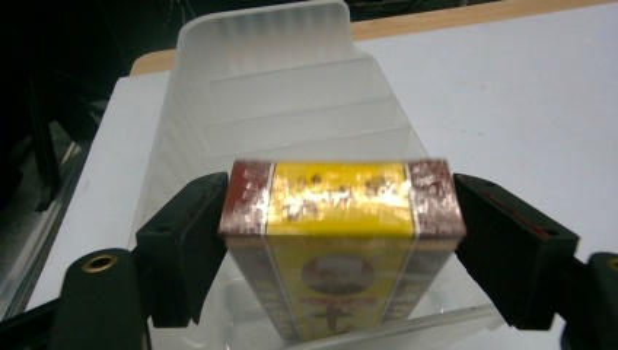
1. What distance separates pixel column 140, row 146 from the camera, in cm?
28 centimeters from the camera.
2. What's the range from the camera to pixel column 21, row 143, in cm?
111 centimeters from the camera.
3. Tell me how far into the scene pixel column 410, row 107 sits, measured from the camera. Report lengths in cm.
Roughly 29 centimeters from the viewpoint.
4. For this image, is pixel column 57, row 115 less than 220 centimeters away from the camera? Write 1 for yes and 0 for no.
1
